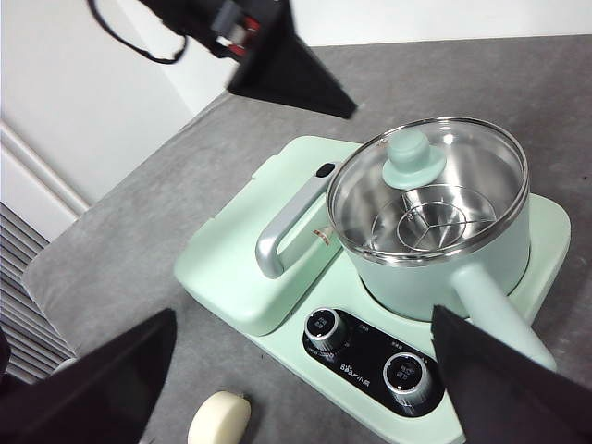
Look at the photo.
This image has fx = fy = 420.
Could you estimate how far point (572, 204) is from the camera (millimeters)? Depth: 431 mm.
Could you estimate how far point (515, 325) is from the camera (millimeters)? Depth: 257 mm.
Could you estimate how far point (123, 97) is from the camera (millimeters)? Depth: 1446 mm.
Could you estimate how far point (13, 33) is from the camera (millimeters)? Depth: 1173 mm.
Could you estimate how far point (26, 17) is from the camera (millimeters)? Depth: 1184 mm.
Could you estimate how far point (191, 98) is from the camera (millimeters)? Depth: 1543 mm.
Point (20, 46) — depth (millimeters)? Its depth is about 1196 mm.
